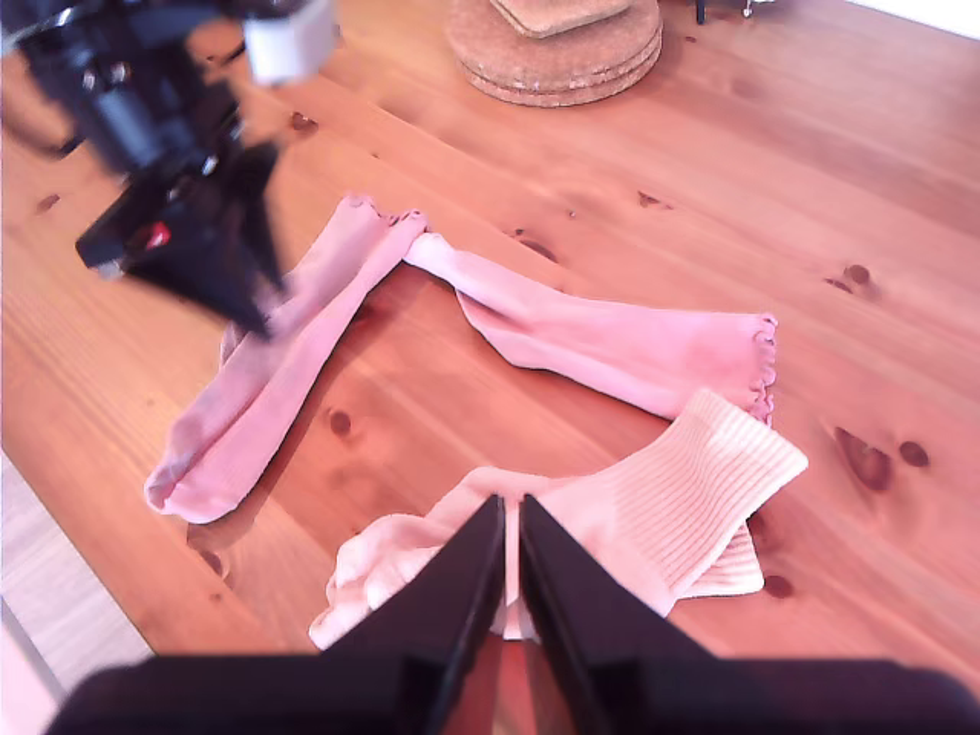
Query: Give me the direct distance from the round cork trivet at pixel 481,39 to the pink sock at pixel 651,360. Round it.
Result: Close to 34 centimeters.
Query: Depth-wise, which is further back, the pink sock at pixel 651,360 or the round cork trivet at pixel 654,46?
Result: I think the round cork trivet.
